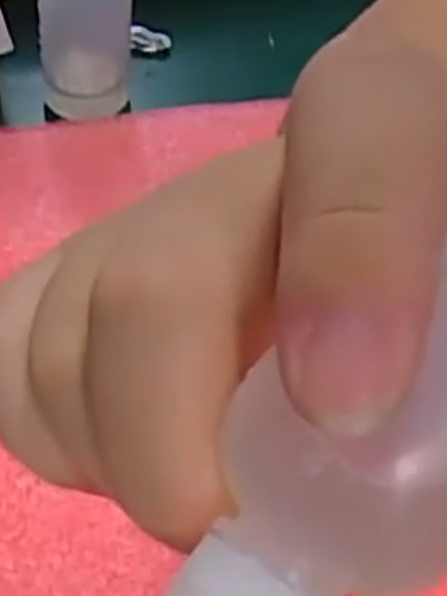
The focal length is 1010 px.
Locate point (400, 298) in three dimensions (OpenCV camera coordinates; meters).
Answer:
(0.019, 0.000, 0.110)

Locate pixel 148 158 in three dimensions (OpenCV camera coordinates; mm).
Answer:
(-29, -53, 389)

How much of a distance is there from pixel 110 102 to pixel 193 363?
0.983ft

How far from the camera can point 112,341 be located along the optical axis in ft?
0.405

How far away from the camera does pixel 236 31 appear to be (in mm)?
453

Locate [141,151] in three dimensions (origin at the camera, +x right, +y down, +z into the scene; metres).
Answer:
(-0.032, -0.056, 0.390)

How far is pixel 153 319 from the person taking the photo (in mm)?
121

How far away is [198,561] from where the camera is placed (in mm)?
123

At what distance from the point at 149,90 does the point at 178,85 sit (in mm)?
15

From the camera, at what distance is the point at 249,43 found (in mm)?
457

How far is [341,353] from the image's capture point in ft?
0.354

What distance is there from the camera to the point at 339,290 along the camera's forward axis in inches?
4.27

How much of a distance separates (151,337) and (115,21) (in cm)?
31.7

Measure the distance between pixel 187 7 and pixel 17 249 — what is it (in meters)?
0.155

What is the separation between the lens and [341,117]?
0.114 m

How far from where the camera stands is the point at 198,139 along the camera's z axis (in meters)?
0.394

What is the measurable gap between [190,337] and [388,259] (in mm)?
27

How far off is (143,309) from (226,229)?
0.067ft
